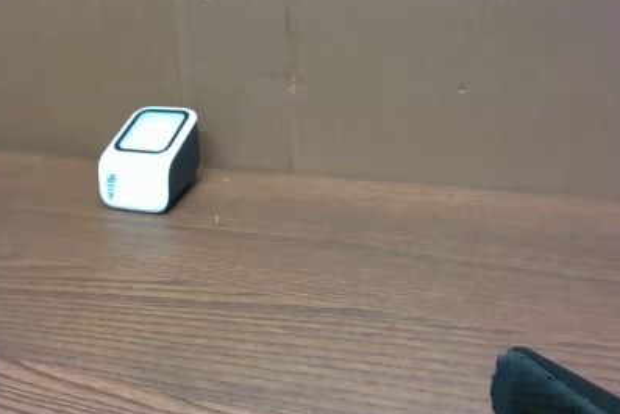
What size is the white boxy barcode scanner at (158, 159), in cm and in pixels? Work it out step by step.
Actual size ~ 11.5 cm
Endpoints: (100, 159), (199, 159)
Size in pixels = 199 - 100 = 99 px
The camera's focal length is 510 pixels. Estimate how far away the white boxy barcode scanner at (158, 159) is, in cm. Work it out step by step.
Distance = focal length * actual size / size in pixels = 510 * 11.5 / 99 = 59.2 cm
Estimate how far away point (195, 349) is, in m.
0.373
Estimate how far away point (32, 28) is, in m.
0.718
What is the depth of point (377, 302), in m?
0.412
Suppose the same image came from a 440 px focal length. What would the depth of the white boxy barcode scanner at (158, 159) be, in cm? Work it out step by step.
Distance = focal length * actual size / size in pixels = 440 * 11.5 / 99 = 51.1 cm
